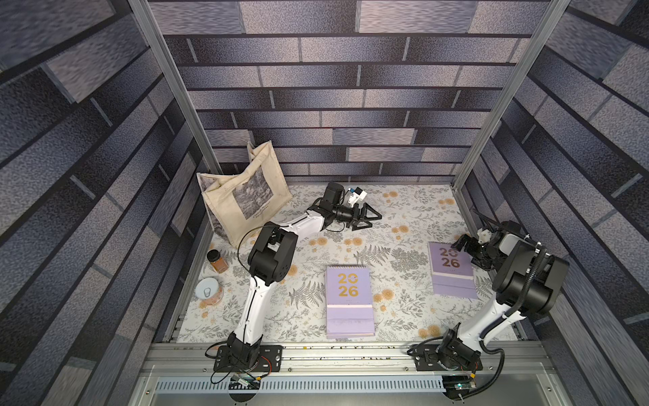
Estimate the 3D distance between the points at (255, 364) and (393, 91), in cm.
104.2
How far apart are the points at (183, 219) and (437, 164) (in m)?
1.150
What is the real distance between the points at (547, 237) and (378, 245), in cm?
53.9
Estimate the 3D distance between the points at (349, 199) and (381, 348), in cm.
50.7
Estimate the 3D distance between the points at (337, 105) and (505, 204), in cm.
75.1
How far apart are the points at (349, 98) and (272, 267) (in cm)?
70.3
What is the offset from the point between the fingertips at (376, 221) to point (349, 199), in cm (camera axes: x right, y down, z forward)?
-9.6, -8.4, 0.8
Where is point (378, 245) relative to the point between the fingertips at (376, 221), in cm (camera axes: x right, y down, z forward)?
3.0, 10.4, 11.2
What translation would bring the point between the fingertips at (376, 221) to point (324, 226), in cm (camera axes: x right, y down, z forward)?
-18.9, 1.1, -9.2
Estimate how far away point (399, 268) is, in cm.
95.0
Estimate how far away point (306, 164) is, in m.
1.189
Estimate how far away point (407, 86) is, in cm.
91.5
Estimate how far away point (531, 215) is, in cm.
81.3
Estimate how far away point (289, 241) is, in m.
0.589
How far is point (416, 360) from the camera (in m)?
0.749
